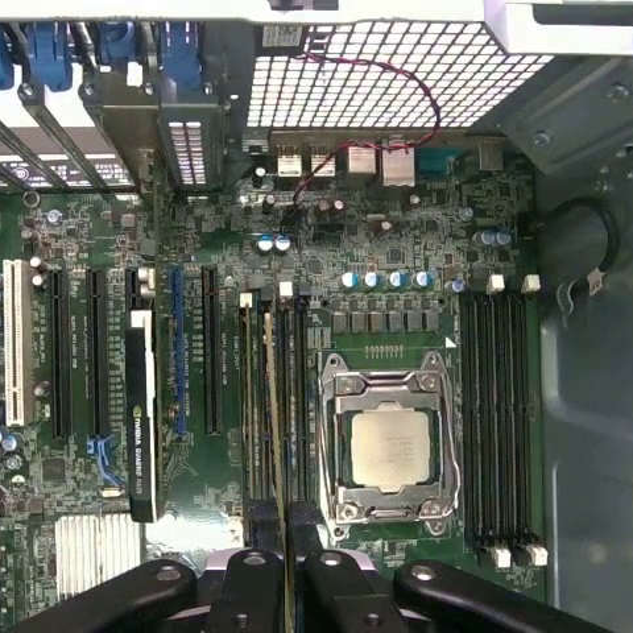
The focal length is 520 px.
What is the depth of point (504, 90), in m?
0.217
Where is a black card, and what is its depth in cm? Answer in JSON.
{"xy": [140, 410], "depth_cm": 21.6}
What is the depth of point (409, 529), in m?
0.291
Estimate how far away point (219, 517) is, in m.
0.286
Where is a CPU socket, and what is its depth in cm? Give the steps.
Position in the image: (384, 450)
Opposite edges: (385, 371), (391, 521)
Size in pixels = sqrt((391 - 385)^2 + (521 - 371)^2) = 150 px
True size: about 8.3 cm
Depth = focal length * true size / size in pixels = 520 * 8.3 / 150 = 28.8 cm
